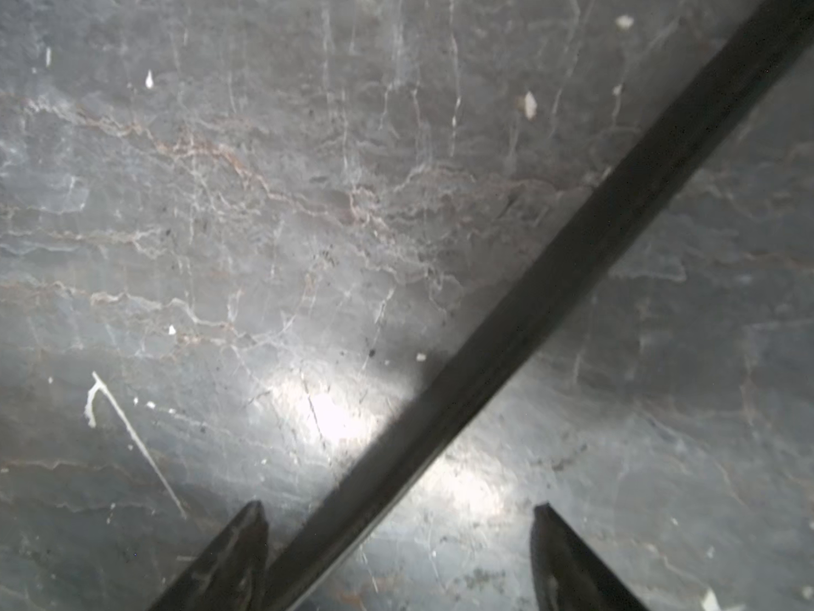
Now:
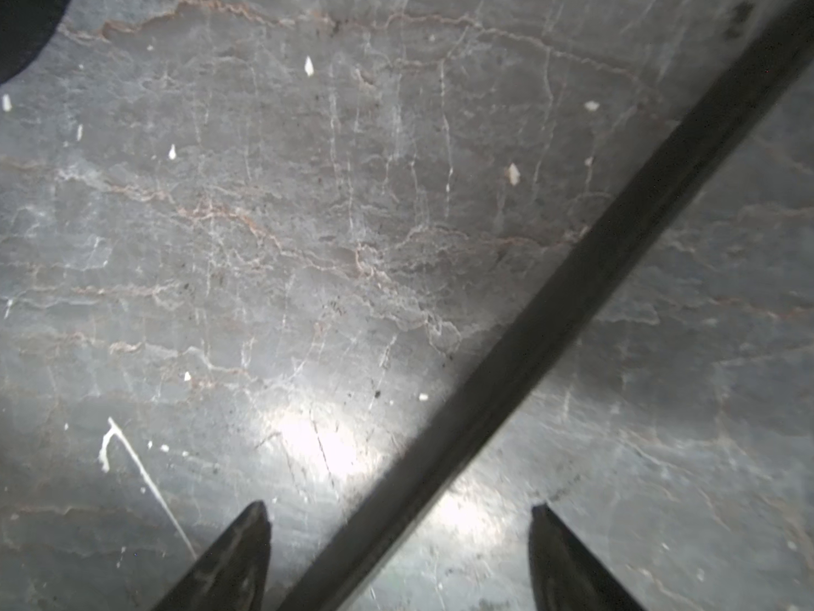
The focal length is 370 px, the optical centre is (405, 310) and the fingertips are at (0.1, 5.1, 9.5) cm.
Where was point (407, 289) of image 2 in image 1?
[406, 237]
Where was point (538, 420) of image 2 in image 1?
[545, 385]
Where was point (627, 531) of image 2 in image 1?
[634, 504]
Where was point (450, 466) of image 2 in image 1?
[434, 441]
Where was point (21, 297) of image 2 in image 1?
out of view
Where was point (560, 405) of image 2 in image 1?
[570, 368]
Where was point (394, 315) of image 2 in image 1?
[391, 267]
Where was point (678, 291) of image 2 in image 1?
[710, 243]
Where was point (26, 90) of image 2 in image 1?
out of view
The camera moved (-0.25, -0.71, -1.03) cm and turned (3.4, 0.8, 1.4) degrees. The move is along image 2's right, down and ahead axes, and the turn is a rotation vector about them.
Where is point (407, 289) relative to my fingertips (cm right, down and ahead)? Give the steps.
Same point in image 1: (406, 237)
Lens distortion: small, but non-square pixels can throw off triangulation
Estimated depth ~ 12.3 cm
Right of the camera = (x - centre x) * depth / focal length = (407 - 405) * 12.3 / 370 = 0.1 cm
Down from the camera = (y - centre y) * depth / focal length = (289 - 310) * 12.3 / 370 = -0.7 cm
From the fingertips = (right, down, depth) - fingertips = (0.1, -0.7, 12.3) - (0.1, 5.1, 9.5) = (0.0, -5.8, 2.8) cm
Between the fingers? no
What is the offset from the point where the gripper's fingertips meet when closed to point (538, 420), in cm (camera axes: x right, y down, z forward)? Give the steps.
Same point in image 1: (545, 385)
Lens distortion: small, but non-square pixels can throw off triangulation
Estimated depth ~ 12.4 cm
Right of the camera ~ 4.5 cm
Down from the camera ~ 3.5 cm
From the fingertips = (right, down, depth) - fingertips = (4.5, 3.5, 12.4) - (0.1, 5.1, 9.5) = (4.4, -1.6, 2.9) cm
Between the fingers? no
